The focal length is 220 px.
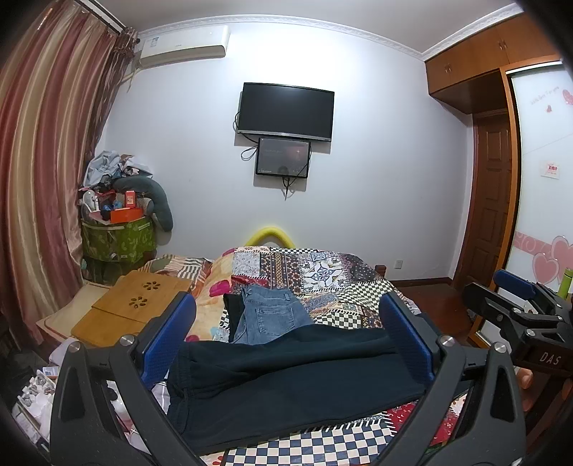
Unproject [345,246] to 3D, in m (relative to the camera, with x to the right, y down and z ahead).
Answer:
(0.502, 0.126, 1.873)

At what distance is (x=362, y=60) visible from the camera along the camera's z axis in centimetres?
147.7

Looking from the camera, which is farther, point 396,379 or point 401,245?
point 401,245

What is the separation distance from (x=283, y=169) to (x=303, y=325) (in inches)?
49.82

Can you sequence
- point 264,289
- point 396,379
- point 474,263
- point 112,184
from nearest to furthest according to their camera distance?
point 396,379, point 264,289, point 112,184, point 474,263

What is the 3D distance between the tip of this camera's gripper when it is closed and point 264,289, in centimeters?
69.5

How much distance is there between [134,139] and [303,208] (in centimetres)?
164.8

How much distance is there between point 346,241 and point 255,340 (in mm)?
1458

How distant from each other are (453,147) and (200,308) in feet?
8.54

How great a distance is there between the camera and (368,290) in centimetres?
82.6

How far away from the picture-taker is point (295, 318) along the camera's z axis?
24.83 inches

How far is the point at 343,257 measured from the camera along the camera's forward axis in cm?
102.3

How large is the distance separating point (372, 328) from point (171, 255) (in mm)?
1102

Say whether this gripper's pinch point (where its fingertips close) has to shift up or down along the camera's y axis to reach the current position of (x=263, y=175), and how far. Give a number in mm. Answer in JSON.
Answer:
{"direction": "up", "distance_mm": 472}

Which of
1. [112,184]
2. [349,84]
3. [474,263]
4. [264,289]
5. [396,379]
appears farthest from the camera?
[474,263]

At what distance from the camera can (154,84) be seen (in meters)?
1.39

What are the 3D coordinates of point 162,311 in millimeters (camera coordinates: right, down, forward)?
(-435, 277, 639)

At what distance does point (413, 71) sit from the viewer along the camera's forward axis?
151.2 centimetres

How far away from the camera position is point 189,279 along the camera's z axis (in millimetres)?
981

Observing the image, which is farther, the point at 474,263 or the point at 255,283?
the point at 474,263

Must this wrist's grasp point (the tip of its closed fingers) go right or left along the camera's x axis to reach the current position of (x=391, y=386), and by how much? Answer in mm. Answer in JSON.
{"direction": "right", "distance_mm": 194}

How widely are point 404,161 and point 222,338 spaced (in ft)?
6.43

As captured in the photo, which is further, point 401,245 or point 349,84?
point 401,245

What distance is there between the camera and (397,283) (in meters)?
2.02

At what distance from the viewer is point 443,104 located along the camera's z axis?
5.291 feet

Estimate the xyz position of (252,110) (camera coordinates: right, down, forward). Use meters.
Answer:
(-0.264, -0.922, 1.480)

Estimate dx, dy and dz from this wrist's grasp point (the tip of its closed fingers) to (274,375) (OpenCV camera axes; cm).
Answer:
(-2.6, 24.5, 23.3)
